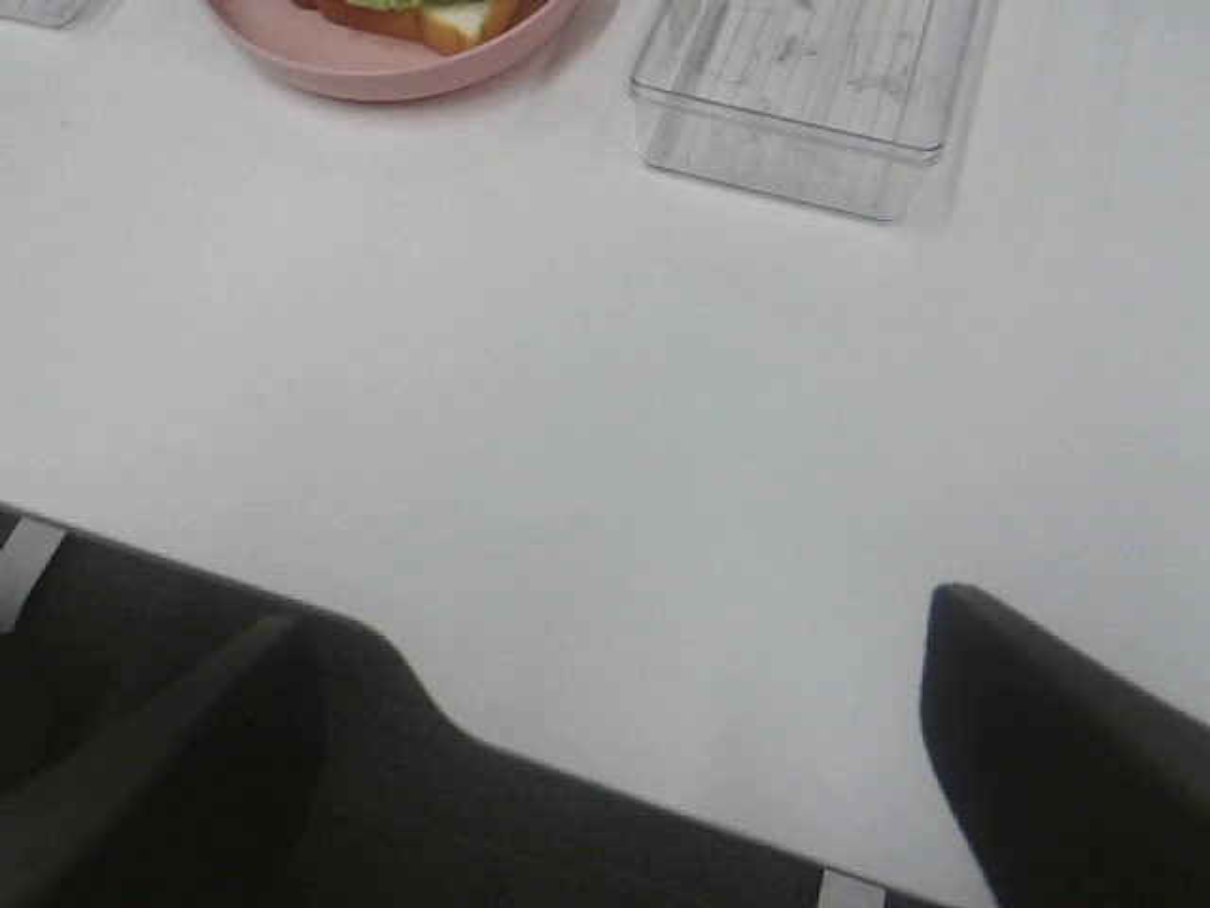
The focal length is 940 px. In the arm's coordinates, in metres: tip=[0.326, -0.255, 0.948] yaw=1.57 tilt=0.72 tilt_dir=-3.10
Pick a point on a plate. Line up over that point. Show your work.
Plate: at (326, 57)
Where the gripper would land: (616, 735)
Offset right in the picture ~ -0.139 m
Offset up in the picture ~ 0.317 m
Picture right, in the arm's axes = (cos(yaw), sin(yaw)) = (cos(1.57), sin(1.57)) = (0.001, 1.000)
Picture up, in the arm's axes = (-sin(yaw), cos(yaw)) = (-1.000, 0.001)
Move = offset right * picture right + offset up * picture up = -0.139 * (0.001, 1.000) + 0.317 * (-1.000, 0.001) = (-0.317, -0.139) m
Target = tip + move = (0.326, -0.255) + (-0.317, -0.139) = (0.009, -0.394) m
Distance to move = sqrt((-0.317)**2 + (-0.139)**2) = 0.346 m
Lined up already (within 0.02 m)? 0.346 >= 0.02, so no
